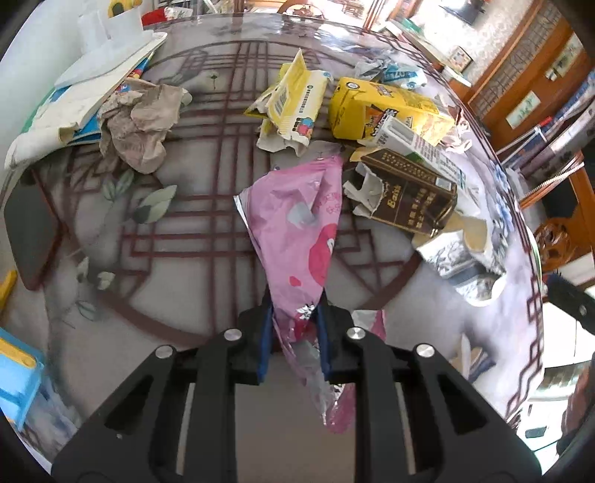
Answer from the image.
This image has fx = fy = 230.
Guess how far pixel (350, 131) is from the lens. 20.2 cm
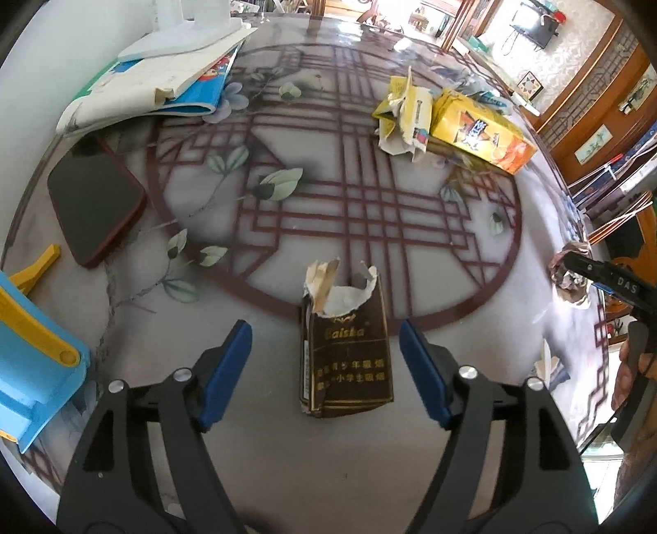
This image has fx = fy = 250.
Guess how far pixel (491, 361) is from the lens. 16.1 cm
